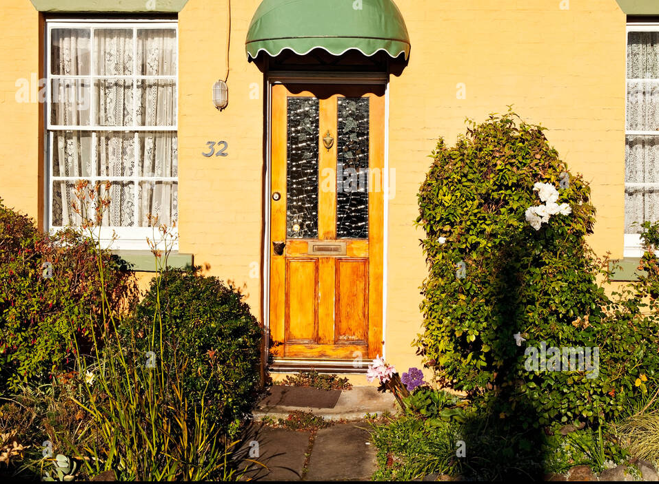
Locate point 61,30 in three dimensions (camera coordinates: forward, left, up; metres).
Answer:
(6.48, 2.45, 1.94)

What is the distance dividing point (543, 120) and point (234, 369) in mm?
3329

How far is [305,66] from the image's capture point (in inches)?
249

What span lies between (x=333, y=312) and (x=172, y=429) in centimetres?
235

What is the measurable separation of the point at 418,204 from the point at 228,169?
66.9 inches

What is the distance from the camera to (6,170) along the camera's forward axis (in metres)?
6.41

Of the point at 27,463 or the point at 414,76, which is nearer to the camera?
the point at 27,463

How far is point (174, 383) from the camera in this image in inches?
179

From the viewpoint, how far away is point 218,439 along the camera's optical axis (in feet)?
16.4

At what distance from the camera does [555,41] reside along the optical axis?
5991mm

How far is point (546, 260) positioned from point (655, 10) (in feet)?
8.83

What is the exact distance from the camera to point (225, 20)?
615 cm

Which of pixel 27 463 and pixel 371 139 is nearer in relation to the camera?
pixel 27 463

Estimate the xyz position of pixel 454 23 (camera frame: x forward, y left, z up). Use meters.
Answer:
(6.04, -1.09, 1.91)

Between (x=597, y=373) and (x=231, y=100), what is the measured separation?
372 centimetres

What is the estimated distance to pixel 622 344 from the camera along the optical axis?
4.77m

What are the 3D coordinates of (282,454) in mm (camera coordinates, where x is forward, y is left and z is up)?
(5083, 327, -1507)

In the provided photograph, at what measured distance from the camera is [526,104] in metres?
6.03

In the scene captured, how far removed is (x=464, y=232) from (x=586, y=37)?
2185 mm

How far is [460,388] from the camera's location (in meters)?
5.19
